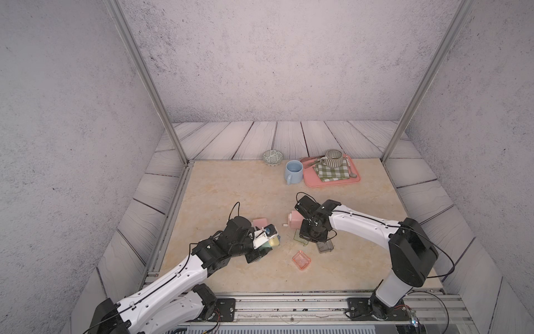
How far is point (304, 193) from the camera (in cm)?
78.0
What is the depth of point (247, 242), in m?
0.663
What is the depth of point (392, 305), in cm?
61.3
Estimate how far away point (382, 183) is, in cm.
112.6
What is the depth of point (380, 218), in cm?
53.1
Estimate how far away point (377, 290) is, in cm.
64.0
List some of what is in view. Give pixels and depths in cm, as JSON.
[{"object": "metal spoon", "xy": [352, 176], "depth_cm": 114.4}, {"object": "green checkered cloth", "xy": [325, 174], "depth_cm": 114.7}, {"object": "red transparent tray", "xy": [300, 258], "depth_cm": 87.0}, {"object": "pink serving tray", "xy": [310, 179], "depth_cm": 114.0}]
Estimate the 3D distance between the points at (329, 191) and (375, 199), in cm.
23.1
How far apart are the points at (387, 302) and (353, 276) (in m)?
0.209
